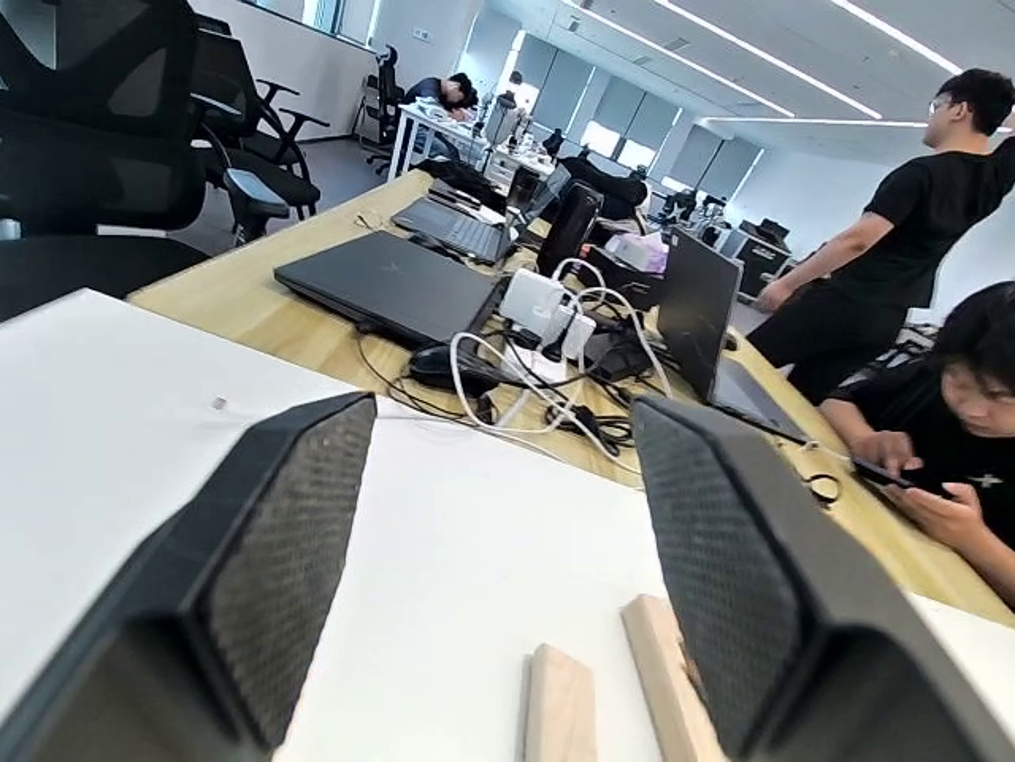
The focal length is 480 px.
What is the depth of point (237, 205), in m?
1.12
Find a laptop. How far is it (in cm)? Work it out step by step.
Position in the image: (389, 277)
Edges: (322, 253), (481, 328)
Size in the image = √((481 - 322)² + (328 - 253)²) = 176 px
True size ≈ 24.3 cm
Depth = focal length · true size / size in the image = 480 · 24.3 / 176 = 66.3 cm
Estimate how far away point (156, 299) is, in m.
0.47
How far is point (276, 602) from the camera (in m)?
0.07
